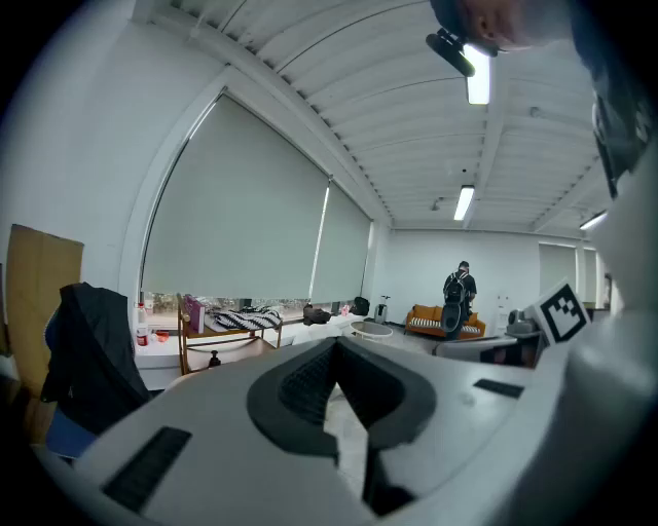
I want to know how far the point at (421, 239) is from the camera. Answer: 3.78 m
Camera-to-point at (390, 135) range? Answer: 1.57 m
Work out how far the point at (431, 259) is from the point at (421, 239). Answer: 0.59 m
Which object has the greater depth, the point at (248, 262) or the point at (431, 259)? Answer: the point at (431, 259)
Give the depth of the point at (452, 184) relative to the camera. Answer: 2.08 m
